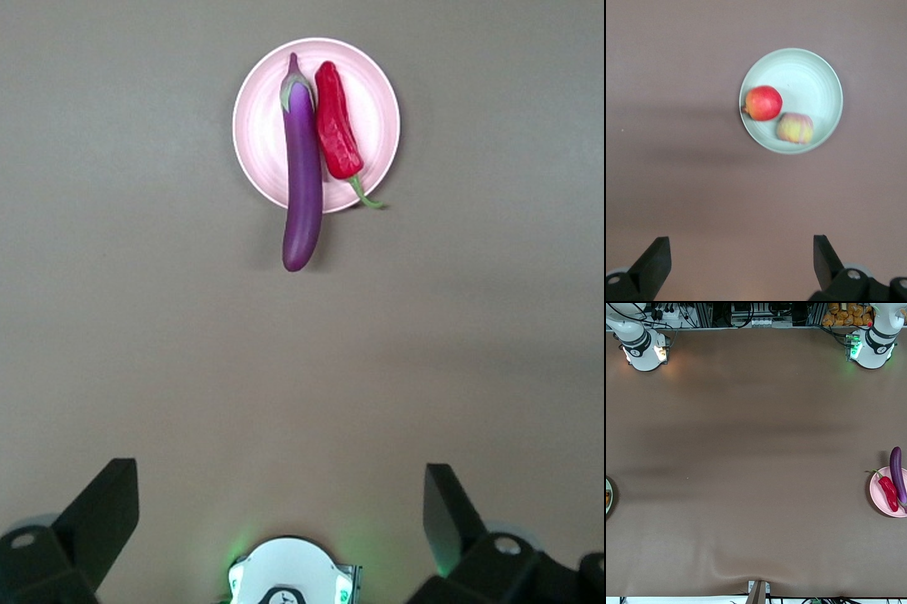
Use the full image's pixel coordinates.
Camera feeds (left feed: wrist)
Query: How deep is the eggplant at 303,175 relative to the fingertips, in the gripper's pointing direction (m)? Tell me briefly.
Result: 0.410 meters or so.
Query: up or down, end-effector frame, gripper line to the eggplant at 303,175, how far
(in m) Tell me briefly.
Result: Should be 0.178 meters up.
